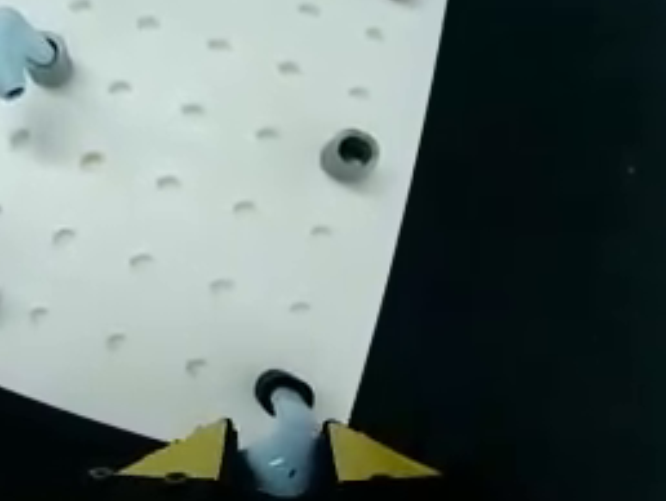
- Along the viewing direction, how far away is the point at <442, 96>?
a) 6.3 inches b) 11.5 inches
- a
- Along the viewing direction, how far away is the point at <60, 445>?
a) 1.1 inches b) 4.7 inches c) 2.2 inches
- b
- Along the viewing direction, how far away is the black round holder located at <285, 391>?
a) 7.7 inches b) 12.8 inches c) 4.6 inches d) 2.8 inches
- c
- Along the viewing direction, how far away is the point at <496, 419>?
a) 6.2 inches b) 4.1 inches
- a
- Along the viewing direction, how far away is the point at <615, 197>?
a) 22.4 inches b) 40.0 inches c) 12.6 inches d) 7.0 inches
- d
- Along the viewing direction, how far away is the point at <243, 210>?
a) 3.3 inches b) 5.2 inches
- b
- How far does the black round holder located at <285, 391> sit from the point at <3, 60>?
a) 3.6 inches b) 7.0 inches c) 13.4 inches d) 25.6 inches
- a
